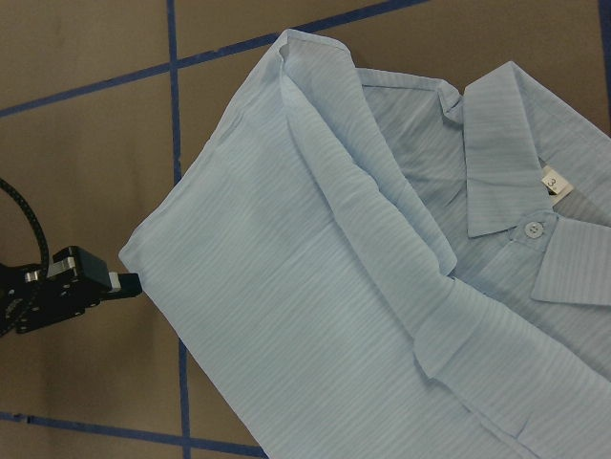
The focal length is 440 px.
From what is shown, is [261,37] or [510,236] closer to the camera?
[510,236]

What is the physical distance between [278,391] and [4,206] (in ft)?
1.44

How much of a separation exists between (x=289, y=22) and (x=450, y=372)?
343 mm

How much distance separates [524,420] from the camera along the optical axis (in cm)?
32.8

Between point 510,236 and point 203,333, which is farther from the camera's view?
point 203,333

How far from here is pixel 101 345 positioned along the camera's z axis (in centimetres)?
49.9

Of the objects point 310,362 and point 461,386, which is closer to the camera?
point 461,386

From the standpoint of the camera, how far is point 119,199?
1.632 ft

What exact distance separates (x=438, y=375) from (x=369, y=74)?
0.850ft

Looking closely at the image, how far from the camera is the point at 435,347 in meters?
0.35

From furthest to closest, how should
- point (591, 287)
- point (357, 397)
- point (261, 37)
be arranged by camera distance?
point (261, 37) > point (357, 397) > point (591, 287)

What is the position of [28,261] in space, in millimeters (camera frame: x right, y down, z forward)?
(-348, 42, 550)

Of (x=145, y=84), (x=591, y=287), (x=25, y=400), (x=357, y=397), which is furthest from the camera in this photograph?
(x=25, y=400)

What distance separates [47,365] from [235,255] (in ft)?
0.98

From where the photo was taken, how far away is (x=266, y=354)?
41.4 cm

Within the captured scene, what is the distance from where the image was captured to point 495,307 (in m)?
0.34

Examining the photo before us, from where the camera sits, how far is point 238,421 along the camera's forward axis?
0.43 metres

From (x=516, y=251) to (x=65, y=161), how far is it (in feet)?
1.64

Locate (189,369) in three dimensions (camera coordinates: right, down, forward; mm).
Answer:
(-120, 145, 452)

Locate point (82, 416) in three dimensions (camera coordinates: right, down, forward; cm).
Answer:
(-25.8, 21.7, 50.7)

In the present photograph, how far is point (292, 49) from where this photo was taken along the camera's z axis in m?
0.41

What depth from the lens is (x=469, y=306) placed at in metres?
0.34

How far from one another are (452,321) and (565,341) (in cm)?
8.1
